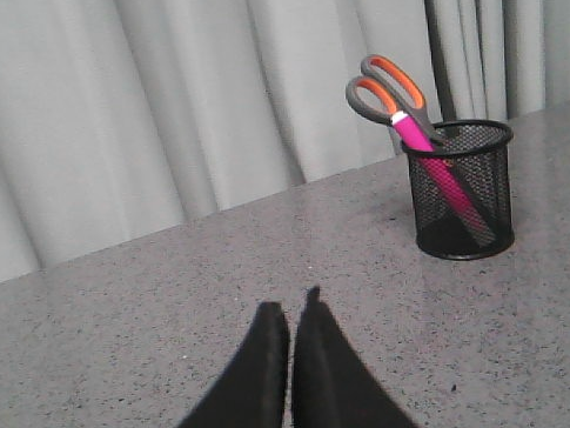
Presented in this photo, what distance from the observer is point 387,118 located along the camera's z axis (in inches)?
18.64

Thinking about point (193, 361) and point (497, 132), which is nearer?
point (193, 361)

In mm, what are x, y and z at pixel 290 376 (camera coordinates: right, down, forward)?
(1, 30, 110)

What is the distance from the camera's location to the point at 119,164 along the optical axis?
59.9 cm

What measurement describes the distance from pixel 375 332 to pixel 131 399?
173 mm

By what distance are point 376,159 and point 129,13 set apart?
1.127 ft

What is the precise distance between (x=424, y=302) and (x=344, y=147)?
0.313 m

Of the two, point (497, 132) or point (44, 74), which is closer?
point (497, 132)

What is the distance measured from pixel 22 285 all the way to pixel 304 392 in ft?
1.899

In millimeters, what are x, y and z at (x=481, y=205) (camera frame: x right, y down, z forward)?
(156, -7, 462)

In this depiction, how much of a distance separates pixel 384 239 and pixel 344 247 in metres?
0.038

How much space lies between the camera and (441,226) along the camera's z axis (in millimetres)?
481

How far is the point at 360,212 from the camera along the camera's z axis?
23.98 inches

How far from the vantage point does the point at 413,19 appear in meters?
0.730

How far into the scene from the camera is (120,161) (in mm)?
599

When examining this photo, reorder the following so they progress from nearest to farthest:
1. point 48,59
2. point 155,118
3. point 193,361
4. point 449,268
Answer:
point 193,361, point 449,268, point 48,59, point 155,118

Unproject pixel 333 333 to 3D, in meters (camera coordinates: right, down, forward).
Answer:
(0.008, 0.020, 0.099)

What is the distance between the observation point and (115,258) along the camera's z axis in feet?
2.040

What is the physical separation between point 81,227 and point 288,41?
0.309 m

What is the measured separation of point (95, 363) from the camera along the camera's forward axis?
17.69 inches

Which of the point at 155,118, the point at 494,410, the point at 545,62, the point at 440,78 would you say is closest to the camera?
the point at 494,410

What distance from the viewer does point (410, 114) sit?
0.468 meters

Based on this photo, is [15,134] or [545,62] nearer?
[15,134]
